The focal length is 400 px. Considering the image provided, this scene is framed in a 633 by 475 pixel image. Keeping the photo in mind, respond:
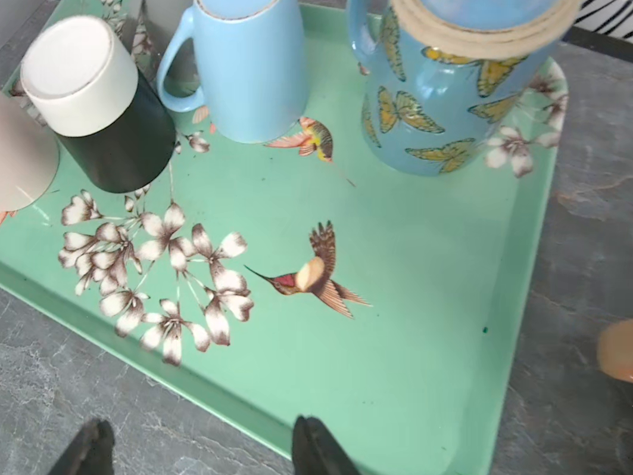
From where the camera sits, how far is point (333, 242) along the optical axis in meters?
0.295

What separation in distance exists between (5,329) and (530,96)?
1.403 ft

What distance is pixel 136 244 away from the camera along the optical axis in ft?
0.949

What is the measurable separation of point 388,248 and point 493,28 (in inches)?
5.27

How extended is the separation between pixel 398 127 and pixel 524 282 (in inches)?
4.33

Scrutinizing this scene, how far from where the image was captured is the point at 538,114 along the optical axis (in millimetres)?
329

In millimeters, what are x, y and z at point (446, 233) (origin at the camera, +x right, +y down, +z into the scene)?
(80, -3, 301)

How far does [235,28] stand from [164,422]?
241 mm

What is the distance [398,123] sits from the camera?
0.892ft

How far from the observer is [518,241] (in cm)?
29.3

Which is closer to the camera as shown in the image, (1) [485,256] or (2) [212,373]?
(2) [212,373]

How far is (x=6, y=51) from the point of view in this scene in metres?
0.356

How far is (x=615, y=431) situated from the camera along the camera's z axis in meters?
0.273

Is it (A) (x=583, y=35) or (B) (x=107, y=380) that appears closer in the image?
(B) (x=107, y=380)

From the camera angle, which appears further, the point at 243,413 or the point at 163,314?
the point at 163,314

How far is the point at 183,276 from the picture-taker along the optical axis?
0.283 meters

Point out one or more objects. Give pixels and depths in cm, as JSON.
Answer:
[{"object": "butterfly mug", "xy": [460, 59], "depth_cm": 21.4}]

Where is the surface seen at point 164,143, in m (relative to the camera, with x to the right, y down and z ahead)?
(-0.121, -0.070, 0.298)
